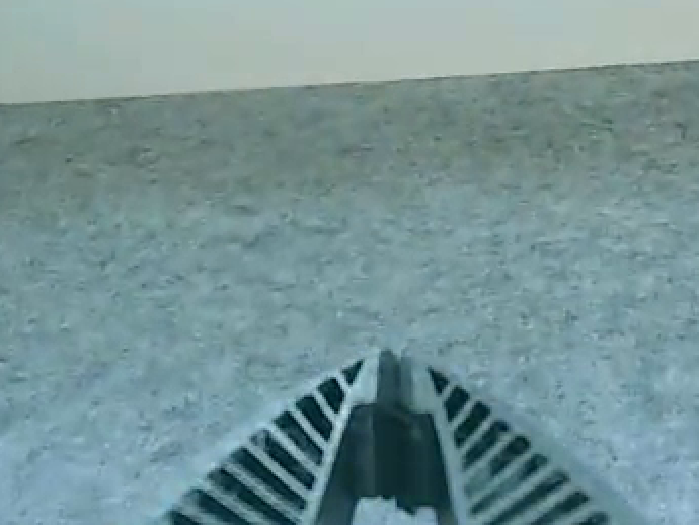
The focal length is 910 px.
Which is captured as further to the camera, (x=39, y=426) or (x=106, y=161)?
(x=106, y=161)

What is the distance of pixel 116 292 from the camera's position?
0.359 metres

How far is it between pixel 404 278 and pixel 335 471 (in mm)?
226

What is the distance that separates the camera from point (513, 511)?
0.095 m

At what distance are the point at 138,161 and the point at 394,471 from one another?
0.346 metres

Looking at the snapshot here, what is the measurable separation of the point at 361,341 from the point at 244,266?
6.9 cm

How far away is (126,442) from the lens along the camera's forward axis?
29.4cm

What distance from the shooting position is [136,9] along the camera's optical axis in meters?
0.472

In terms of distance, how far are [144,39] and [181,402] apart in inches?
9.62

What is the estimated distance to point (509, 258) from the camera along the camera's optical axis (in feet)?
1.079

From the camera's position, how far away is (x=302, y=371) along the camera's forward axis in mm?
303

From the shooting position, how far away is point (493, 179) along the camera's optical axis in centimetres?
37.2

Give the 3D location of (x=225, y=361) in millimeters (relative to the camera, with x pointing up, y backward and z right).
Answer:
(-33, -314, -41)

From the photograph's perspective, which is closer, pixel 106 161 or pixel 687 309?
pixel 687 309

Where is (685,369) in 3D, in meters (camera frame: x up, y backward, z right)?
(-0.033, -0.269, 0.101)

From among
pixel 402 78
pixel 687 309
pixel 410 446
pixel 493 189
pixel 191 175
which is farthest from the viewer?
pixel 402 78

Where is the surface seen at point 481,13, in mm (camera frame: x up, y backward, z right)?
(121, -432, 63)

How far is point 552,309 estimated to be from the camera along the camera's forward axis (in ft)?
0.990

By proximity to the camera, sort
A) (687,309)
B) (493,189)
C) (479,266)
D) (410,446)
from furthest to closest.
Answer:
1. (493,189)
2. (479,266)
3. (687,309)
4. (410,446)

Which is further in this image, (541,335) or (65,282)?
(65,282)

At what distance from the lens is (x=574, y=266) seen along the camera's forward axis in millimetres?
317

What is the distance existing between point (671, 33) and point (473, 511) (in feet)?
1.226

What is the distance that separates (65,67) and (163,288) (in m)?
0.203
